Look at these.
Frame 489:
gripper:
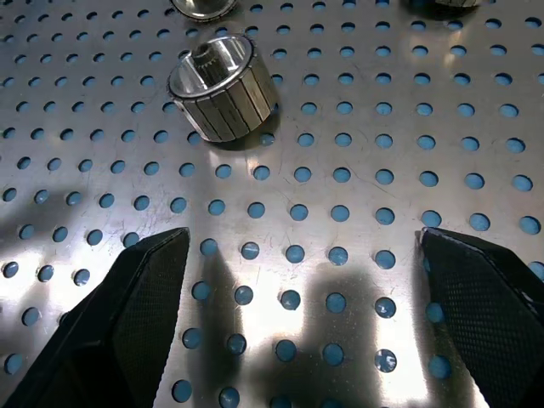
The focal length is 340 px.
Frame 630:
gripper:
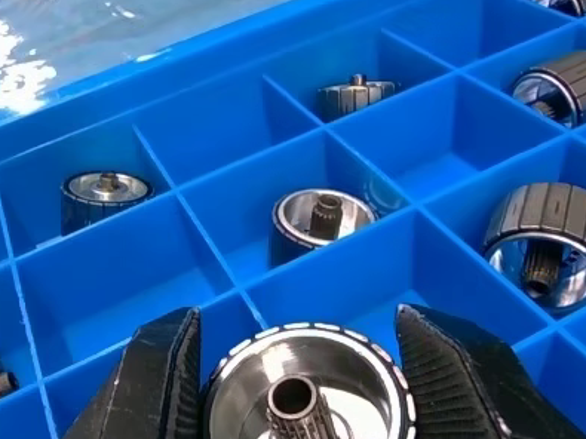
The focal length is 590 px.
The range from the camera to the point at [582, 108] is 0.208 m.
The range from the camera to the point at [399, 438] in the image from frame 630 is 0.083 m.
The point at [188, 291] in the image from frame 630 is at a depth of 0.193 m.
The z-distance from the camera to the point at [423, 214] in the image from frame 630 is 0.165 m.
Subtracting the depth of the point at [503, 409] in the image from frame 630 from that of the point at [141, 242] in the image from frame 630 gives 0.116 m.
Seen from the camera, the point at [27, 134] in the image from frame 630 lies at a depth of 0.196 m.
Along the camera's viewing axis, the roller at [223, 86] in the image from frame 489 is 0.114 m out.
